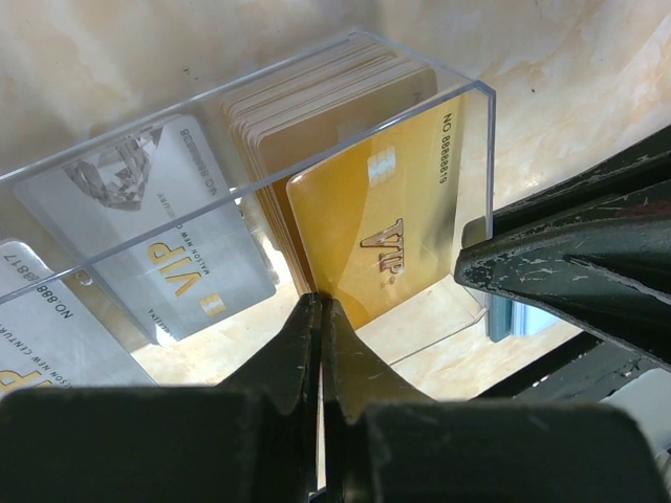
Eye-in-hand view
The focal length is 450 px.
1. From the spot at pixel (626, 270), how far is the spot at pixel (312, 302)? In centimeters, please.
Around 9cm, point to point.
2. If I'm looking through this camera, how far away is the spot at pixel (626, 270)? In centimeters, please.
Maybe 12cm.
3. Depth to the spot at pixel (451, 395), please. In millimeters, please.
343mm or so.
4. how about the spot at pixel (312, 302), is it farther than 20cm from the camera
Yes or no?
No.
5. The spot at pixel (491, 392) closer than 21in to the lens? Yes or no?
Yes.
